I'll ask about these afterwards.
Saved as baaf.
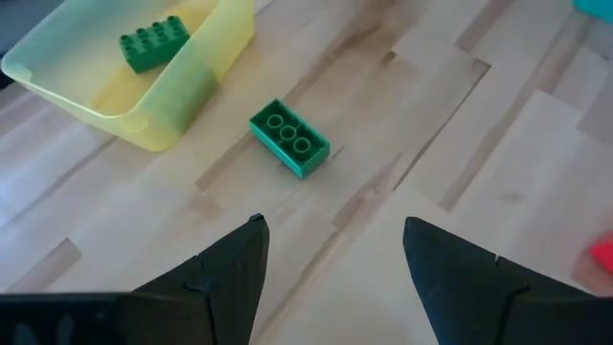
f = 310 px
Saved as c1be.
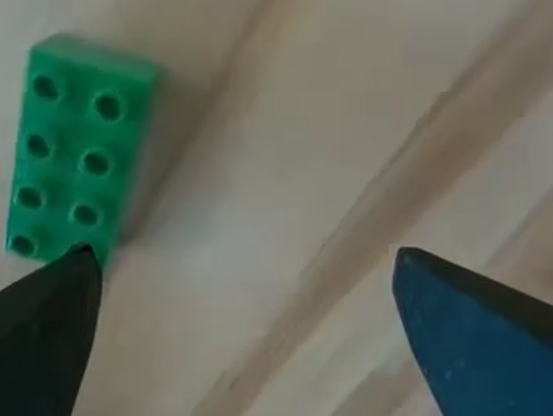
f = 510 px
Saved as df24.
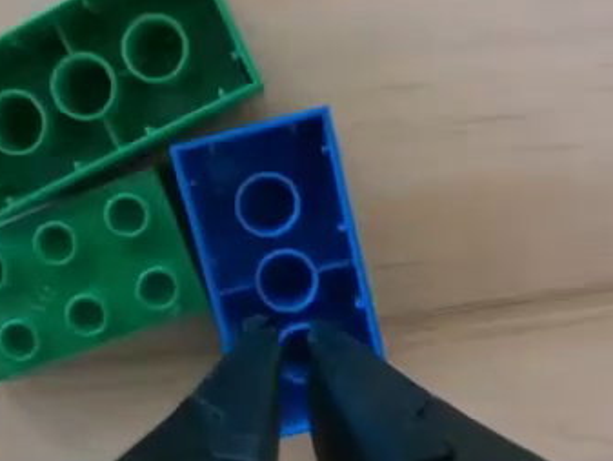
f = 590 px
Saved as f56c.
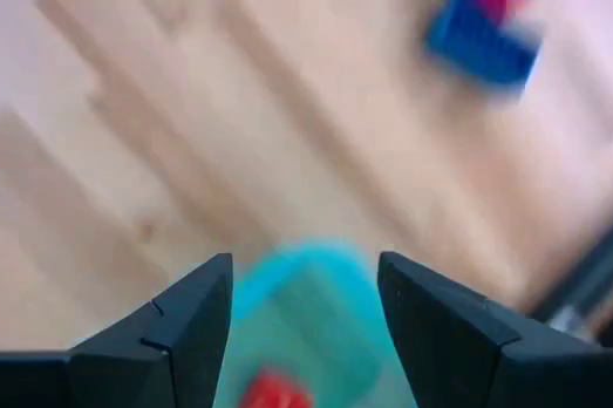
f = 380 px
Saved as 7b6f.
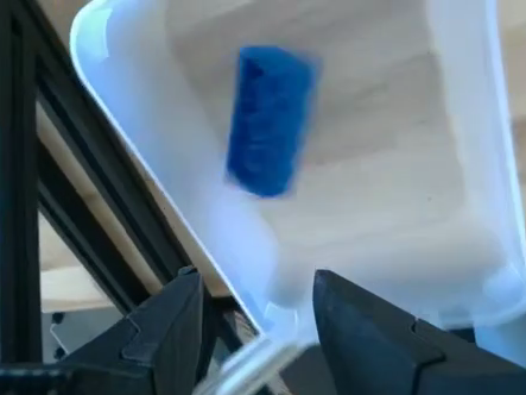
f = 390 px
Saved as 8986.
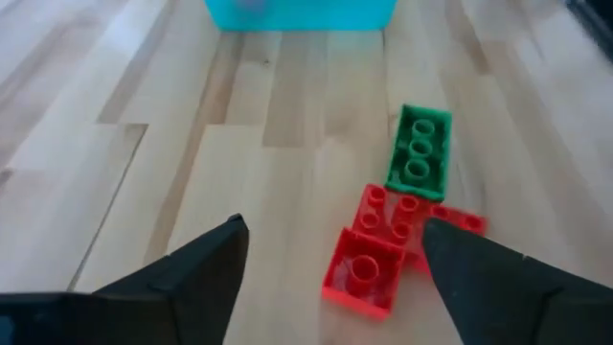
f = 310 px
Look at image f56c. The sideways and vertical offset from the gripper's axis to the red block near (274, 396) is 1.3 cm left and 12.2 cm down.
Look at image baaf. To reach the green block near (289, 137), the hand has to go left.
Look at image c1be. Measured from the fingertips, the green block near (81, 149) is 5.1 cm away.
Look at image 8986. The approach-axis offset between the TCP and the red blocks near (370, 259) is 3.0 cm.
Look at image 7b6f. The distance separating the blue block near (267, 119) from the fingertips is 9.8 cm.
